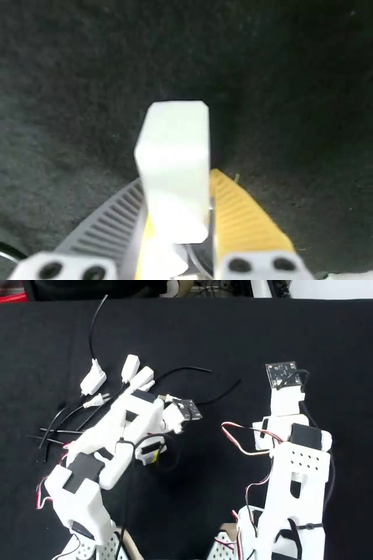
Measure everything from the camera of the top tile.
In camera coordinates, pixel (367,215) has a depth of 14.7 cm.
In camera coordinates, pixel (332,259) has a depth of 16.8 cm.
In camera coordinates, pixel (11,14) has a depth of 7.5 cm.
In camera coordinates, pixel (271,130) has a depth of 10.8 cm.
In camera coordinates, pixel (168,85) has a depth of 9.2 cm.
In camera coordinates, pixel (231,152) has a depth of 11.2 cm.
